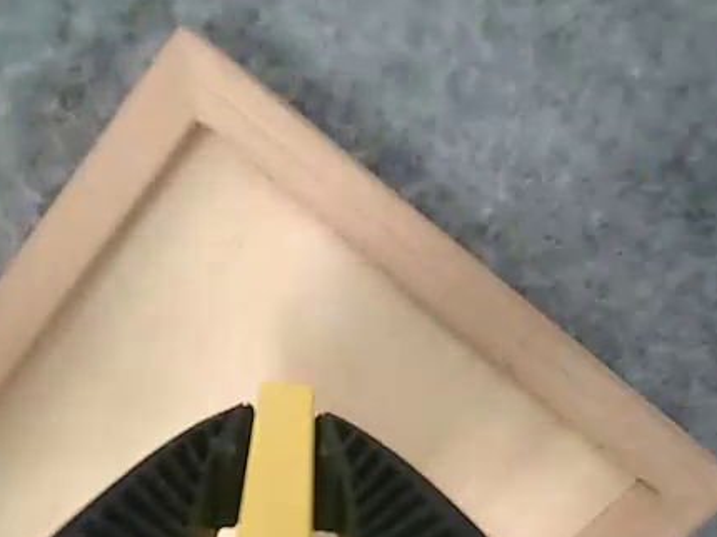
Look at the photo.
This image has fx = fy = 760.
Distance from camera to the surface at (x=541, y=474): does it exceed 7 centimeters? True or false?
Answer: true
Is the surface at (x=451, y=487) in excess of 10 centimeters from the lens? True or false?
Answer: true
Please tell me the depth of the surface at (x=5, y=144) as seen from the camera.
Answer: Around 12.4 centimeters.
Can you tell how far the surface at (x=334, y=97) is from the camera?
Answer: 12.5 centimeters from the camera.
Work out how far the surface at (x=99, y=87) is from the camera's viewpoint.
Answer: Looks like 12.2 centimeters.
